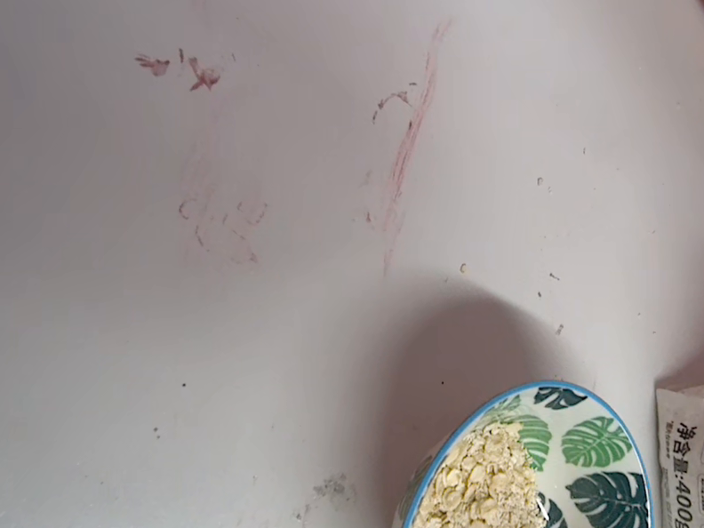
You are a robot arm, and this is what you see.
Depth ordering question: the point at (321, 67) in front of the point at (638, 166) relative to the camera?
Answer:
yes
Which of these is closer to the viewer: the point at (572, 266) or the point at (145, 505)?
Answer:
The point at (145, 505), by the look of it.
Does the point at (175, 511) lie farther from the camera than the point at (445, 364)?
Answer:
no
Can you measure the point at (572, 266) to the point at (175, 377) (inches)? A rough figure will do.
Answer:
Just about 7 inches.
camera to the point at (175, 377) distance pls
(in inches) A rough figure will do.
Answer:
About 9 inches.
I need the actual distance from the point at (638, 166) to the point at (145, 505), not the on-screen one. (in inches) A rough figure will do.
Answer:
Straight line: 11 inches.
